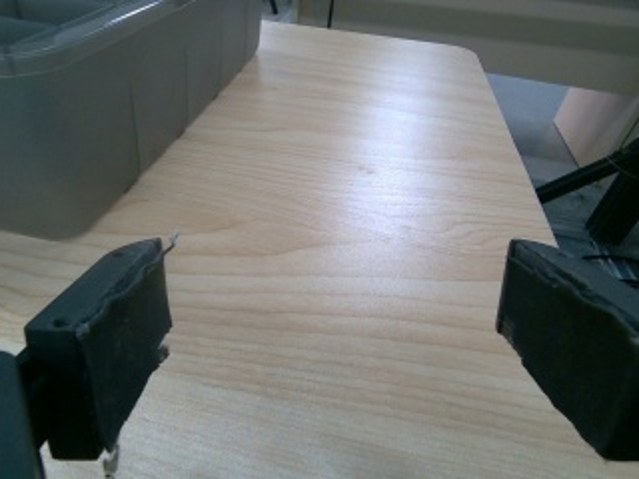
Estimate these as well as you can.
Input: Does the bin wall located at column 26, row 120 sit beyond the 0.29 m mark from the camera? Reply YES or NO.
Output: NO
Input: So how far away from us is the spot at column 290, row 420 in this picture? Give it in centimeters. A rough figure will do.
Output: 13 cm
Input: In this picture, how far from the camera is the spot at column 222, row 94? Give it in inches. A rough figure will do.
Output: 12 in
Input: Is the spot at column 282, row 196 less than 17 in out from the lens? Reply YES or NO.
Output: YES
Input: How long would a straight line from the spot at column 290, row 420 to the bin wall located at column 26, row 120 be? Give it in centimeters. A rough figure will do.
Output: 13 cm
